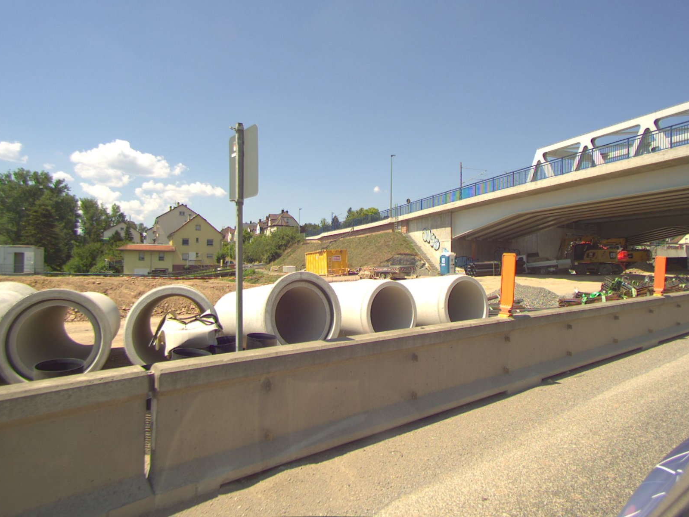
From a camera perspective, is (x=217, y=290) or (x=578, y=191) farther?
(x=578, y=191)

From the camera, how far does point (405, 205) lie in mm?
53765

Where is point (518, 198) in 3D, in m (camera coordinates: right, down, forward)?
(15.12, -5.01, 37.76)

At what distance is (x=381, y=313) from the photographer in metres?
8.07

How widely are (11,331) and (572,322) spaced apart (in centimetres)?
724

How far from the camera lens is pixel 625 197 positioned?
31.1 m

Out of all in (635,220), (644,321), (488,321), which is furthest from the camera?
(635,220)

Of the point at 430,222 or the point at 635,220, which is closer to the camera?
the point at 430,222

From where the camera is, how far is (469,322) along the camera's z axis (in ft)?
25.6

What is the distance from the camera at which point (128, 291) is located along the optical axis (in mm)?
14791

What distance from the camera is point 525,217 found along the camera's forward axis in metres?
42.5

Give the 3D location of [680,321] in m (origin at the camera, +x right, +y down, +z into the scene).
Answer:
(6.45, 1.16, 8.51)

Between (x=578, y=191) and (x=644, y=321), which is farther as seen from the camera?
(x=578, y=191)

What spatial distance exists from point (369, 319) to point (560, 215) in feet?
134

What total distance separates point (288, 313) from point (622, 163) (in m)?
27.7

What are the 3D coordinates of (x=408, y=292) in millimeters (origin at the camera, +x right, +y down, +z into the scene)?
(1070, 559, 7274)

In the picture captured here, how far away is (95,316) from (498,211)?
4094 cm

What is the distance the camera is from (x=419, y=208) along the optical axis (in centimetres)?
5070

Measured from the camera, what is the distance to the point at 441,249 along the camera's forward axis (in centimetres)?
4771

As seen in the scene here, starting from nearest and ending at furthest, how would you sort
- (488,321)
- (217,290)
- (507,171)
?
(488,321)
(217,290)
(507,171)

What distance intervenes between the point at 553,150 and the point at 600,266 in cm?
1968

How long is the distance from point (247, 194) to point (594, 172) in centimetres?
3184

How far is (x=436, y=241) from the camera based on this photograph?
4871cm
